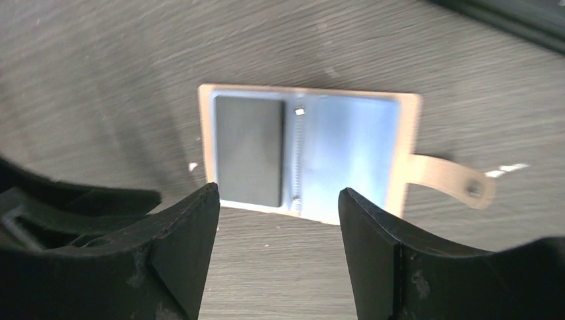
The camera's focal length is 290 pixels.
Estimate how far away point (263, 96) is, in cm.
21.6
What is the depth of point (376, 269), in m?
0.092
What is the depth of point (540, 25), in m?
0.156
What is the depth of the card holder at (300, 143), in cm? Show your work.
Real size ≈ 19.1 cm
Edge pixels: (203, 150), (453, 162)
Size in pixels = √((453 - 203)² + (162 - 150)²) = 250 px
Distance from the camera = focal length × real size / size in pixels = 290 × 19.1 / 250 = 22.2 cm
